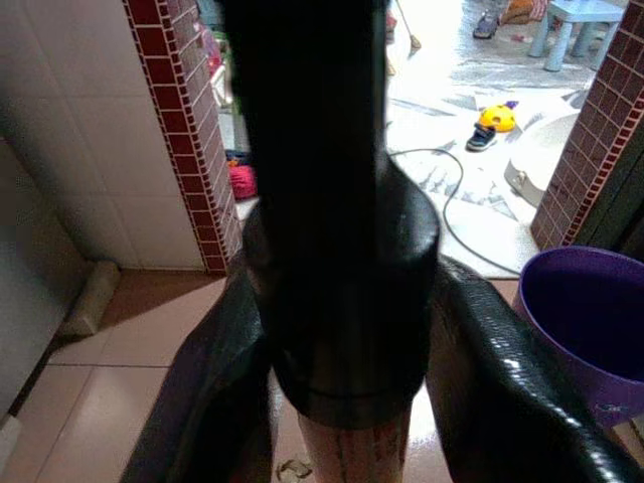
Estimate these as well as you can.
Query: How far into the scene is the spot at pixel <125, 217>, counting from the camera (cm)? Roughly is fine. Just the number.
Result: 101
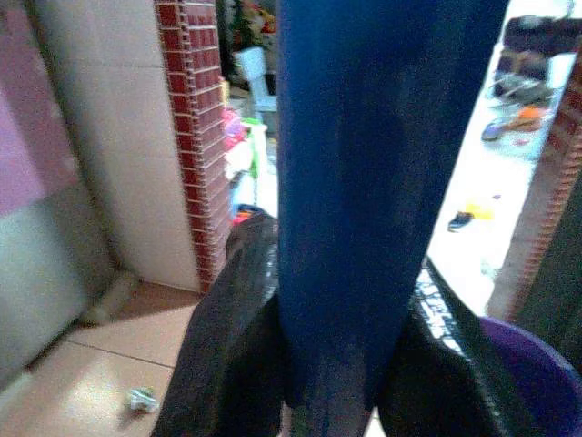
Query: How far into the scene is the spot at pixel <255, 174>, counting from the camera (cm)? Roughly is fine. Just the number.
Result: 148
